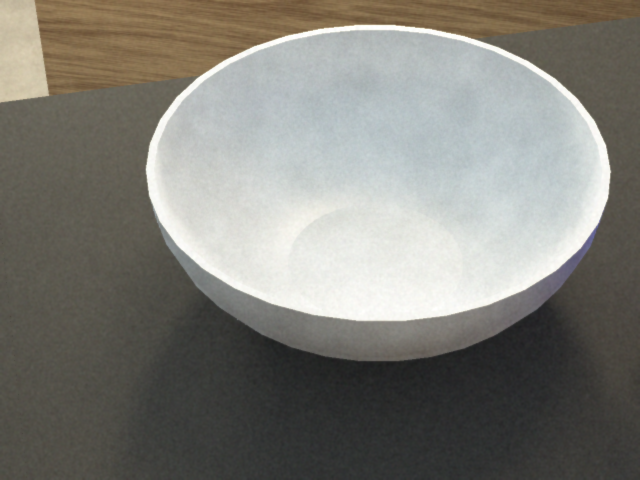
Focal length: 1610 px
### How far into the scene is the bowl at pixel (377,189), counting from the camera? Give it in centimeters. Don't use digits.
sixty-nine centimetres

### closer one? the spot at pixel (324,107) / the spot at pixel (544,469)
the spot at pixel (544,469)

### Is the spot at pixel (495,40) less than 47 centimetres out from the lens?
nope

